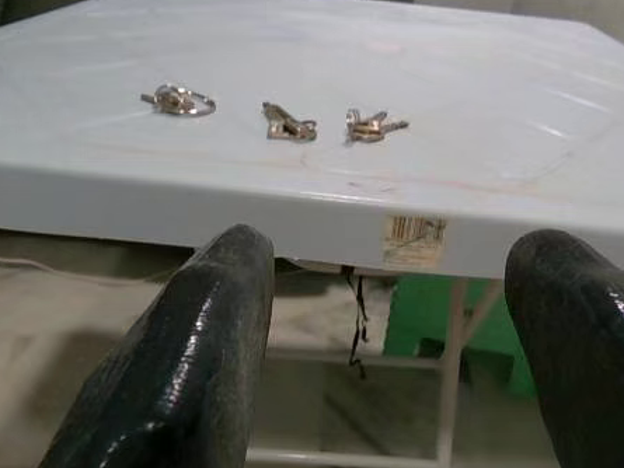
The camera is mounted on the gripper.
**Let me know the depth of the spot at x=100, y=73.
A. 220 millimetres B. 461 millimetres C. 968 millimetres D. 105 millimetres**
B. 461 millimetres

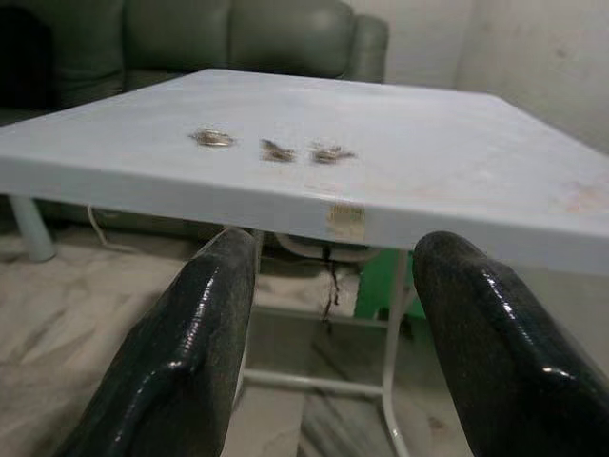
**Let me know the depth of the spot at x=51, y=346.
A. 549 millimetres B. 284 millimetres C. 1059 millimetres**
C. 1059 millimetres

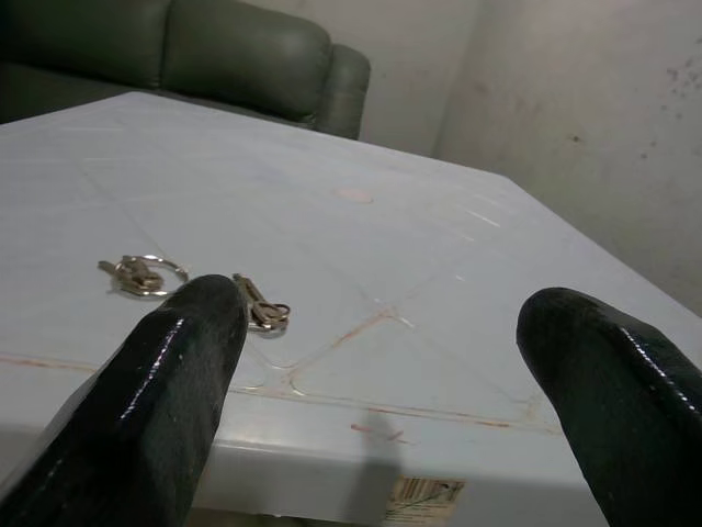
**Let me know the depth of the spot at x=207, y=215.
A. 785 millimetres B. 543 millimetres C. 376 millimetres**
C. 376 millimetres

